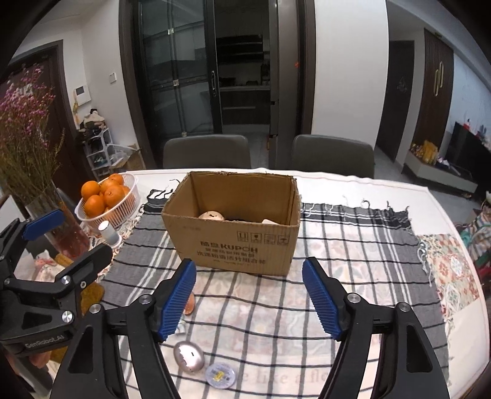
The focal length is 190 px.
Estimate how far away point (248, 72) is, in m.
2.793
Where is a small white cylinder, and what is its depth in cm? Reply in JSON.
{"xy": [109, 233], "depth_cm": 40.6}
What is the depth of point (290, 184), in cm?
38.0
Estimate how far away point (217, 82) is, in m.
1.214
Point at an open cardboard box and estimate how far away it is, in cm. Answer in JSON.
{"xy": [236, 233], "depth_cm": 28.9}
